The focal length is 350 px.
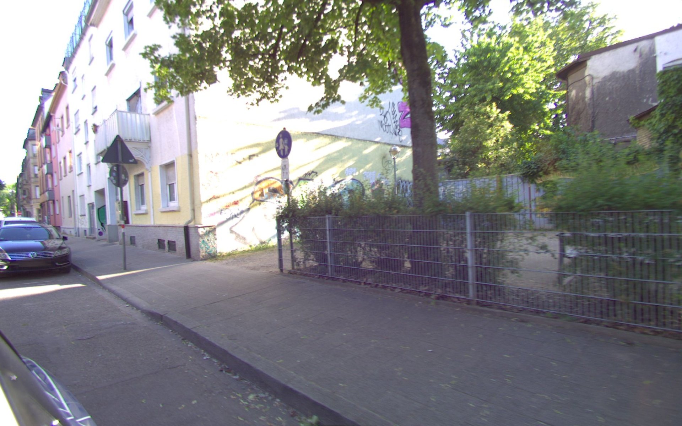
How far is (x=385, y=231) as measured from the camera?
530 centimetres

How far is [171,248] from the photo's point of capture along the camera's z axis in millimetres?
11313

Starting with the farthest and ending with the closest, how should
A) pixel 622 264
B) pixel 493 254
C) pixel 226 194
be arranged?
pixel 226 194 > pixel 493 254 > pixel 622 264

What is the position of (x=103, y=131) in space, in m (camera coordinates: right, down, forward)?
(-8.92, -3.01, 13.59)

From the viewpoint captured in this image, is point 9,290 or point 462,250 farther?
point 9,290

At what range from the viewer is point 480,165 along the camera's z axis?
4.88m

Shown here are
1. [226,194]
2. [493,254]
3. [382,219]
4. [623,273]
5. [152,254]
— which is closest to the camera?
[623,273]

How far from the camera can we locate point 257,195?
36.7 feet

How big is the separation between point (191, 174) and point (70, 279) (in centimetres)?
398

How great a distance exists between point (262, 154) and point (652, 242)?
9.84 metres

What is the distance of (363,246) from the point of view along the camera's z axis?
5624 mm

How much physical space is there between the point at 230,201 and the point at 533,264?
860cm

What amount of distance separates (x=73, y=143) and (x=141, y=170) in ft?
53.6

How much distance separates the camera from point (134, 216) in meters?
14.9

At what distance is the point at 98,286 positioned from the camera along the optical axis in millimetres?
7992

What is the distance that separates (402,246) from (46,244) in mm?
9933

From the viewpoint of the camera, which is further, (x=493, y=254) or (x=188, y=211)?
(x=188, y=211)

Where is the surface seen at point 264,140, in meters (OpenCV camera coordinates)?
(-2.30, -2.24, 11.41)

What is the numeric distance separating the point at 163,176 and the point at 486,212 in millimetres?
11405

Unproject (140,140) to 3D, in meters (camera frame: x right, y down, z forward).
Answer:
(-7.03, -2.48, 12.74)

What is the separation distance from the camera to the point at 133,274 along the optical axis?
8.51 m

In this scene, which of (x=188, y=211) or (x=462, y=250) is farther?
(x=188, y=211)

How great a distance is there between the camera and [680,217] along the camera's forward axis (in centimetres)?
325
